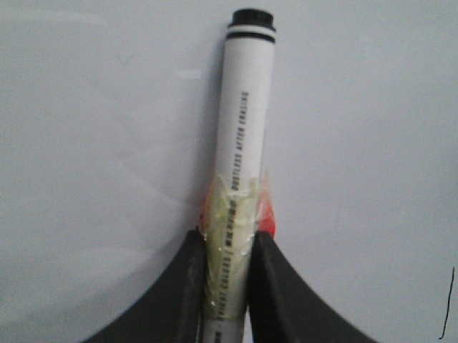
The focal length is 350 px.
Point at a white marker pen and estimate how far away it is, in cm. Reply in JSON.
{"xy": [230, 214], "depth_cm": 9.9}
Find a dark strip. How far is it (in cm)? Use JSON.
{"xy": [236, 35], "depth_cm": 9.9}
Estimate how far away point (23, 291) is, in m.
0.116
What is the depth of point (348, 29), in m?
0.127
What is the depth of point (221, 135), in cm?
10.1
